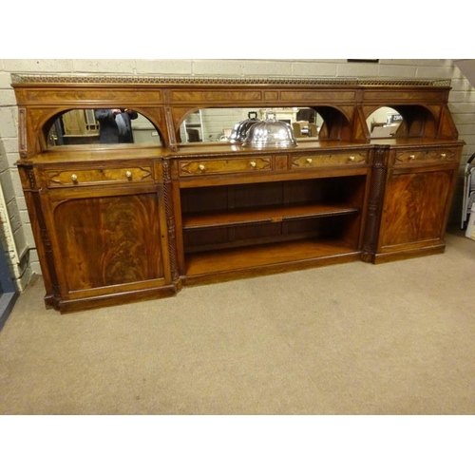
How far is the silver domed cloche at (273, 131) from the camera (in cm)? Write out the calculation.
Opposite edges: (242, 143), (296, 142)
Real size ~ 34.2 cm
Size in the image = sqrt((296 - 242)**2 + (143 - 142)**2) = 54 px
Focal length ~ 340 px
Depth = focal length * real size / size in the image = 340 * 34.2 / 54 = 215.3 cm
